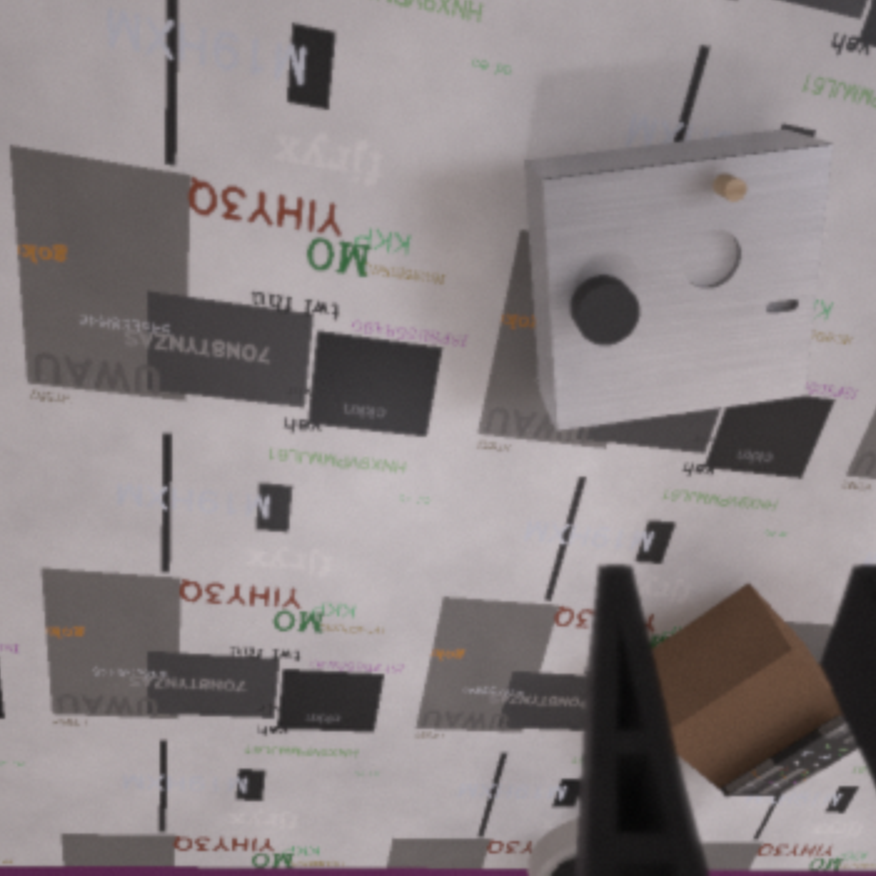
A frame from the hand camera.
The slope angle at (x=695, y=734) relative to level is 0°.
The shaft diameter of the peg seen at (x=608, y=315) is 0.025 metres.
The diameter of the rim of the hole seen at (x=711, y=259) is 0.024 metres.
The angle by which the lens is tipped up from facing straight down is 29°.
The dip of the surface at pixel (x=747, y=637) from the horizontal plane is 90°.
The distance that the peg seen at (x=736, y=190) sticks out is 0.012 metres.
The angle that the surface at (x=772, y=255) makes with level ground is 0°.
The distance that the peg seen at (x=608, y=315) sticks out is 0.012 metres.
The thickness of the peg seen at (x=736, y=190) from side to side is 0.008 metres.
